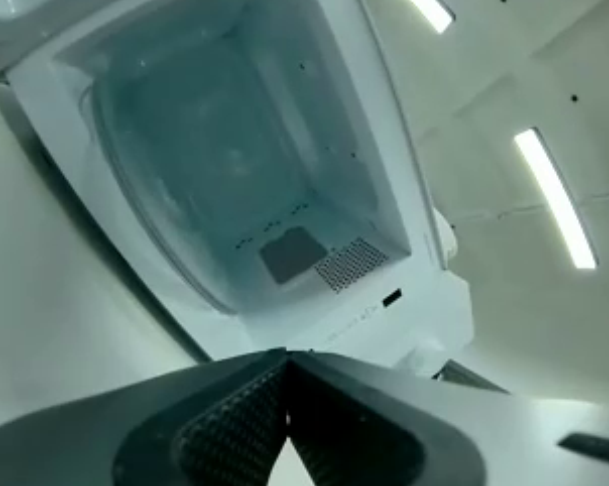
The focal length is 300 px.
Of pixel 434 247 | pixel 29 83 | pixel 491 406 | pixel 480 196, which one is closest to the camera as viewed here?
pixel 491 406

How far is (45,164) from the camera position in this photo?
164 mm

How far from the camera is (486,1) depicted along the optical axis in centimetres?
203.0

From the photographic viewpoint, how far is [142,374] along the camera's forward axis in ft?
0.554

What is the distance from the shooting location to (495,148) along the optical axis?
9.979ft

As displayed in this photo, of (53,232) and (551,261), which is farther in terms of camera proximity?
(551,261)

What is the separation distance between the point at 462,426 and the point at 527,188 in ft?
12.718

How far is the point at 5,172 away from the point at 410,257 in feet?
1.026

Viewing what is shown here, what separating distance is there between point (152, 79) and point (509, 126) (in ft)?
11.510

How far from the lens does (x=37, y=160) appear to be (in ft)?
0.512

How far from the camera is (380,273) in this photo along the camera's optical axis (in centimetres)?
28.5

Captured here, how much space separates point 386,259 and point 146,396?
0.253 meters

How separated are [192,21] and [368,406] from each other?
35.7cm

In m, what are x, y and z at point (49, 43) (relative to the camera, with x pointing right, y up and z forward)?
(-0.146, 0.109, 0.116)

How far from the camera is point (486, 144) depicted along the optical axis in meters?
3.091

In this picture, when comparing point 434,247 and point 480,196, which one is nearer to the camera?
point 434,247

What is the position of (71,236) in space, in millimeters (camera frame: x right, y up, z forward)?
(-149, 0, 167)

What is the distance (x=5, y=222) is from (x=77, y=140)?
0.063 meters

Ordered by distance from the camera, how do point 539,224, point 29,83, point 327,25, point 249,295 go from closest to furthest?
point 29,83
point 327,25
point 249,295
point 539,224

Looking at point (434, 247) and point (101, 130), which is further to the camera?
point (434, 247)

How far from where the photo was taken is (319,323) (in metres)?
0.269

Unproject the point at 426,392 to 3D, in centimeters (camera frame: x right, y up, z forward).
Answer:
(3.3, -4.1, 7.8)

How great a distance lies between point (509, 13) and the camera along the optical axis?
195.5 cm
